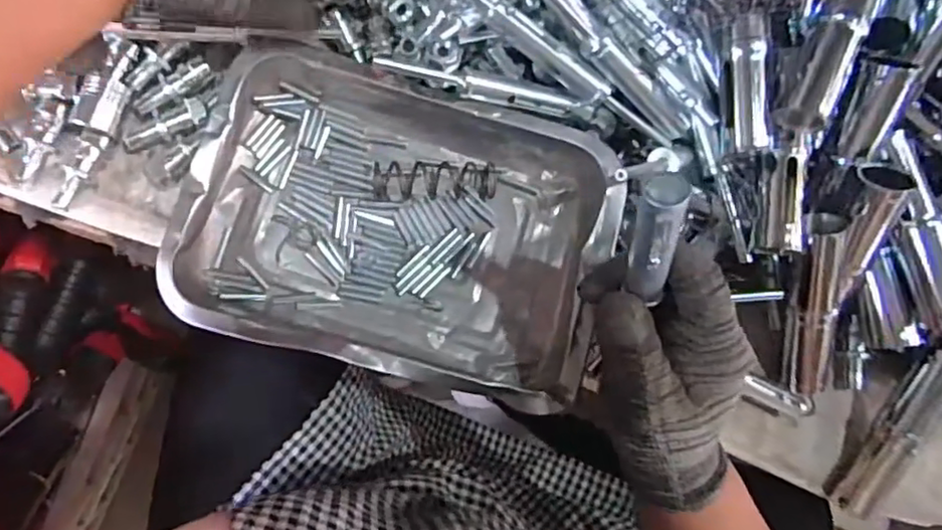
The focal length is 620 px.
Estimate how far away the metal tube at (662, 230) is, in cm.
26.9
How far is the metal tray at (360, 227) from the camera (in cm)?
38.3
